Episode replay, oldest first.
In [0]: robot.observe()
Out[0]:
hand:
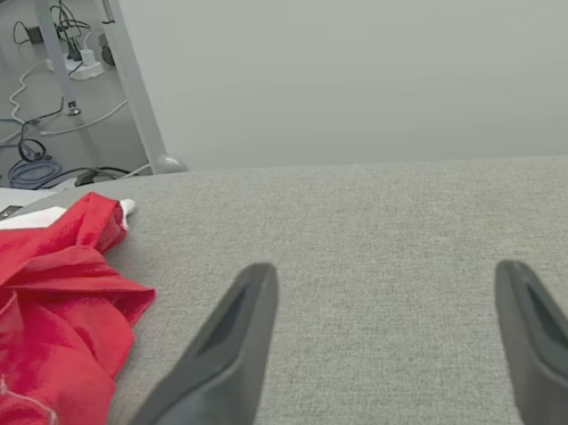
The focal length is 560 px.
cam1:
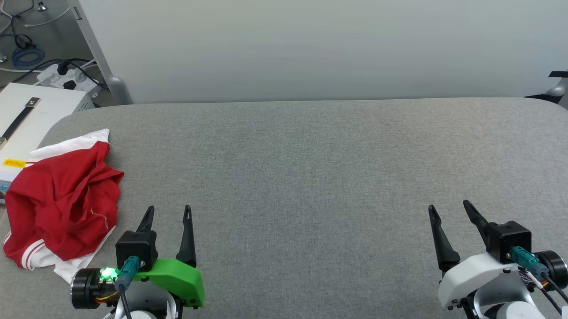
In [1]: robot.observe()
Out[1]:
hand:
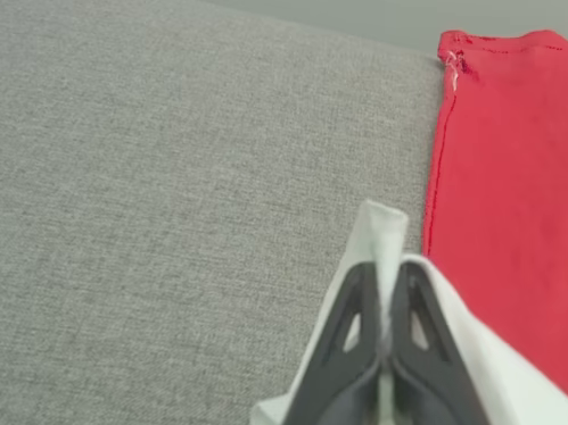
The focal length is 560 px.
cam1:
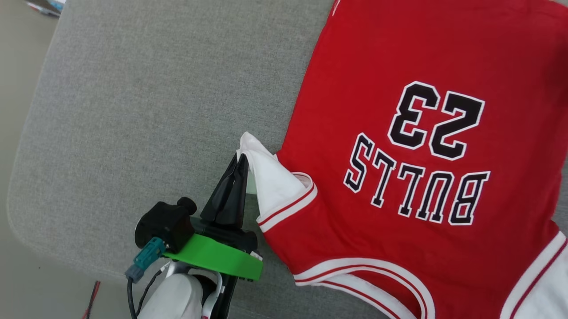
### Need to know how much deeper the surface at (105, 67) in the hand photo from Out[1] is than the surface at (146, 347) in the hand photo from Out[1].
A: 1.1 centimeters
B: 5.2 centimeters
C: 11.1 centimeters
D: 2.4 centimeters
C

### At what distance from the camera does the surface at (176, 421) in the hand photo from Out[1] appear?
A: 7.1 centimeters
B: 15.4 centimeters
B

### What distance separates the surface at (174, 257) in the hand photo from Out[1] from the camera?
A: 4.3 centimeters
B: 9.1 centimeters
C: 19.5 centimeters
C

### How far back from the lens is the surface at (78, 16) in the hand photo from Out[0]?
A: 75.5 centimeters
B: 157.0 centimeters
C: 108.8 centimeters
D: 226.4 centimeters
D

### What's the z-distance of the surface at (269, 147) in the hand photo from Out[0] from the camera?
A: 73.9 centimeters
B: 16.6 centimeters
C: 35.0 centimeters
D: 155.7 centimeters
A

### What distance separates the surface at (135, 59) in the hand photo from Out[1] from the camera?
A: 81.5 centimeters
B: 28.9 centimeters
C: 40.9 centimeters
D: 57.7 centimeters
B

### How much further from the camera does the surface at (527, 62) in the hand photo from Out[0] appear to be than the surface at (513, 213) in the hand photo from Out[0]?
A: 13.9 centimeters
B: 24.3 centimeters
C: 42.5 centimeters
B

